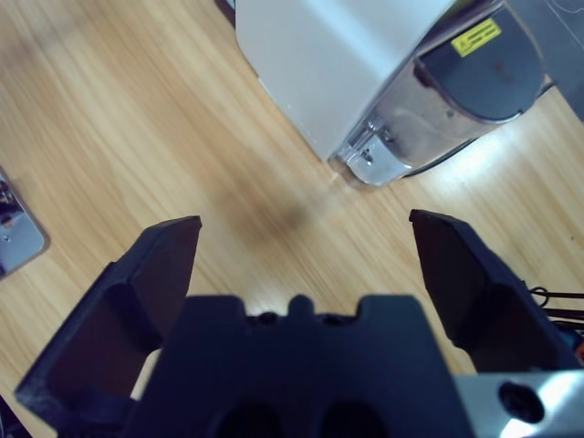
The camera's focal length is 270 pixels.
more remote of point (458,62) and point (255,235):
point (255,235)
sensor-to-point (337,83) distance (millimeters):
216
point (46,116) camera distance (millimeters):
264
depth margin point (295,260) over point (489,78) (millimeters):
125
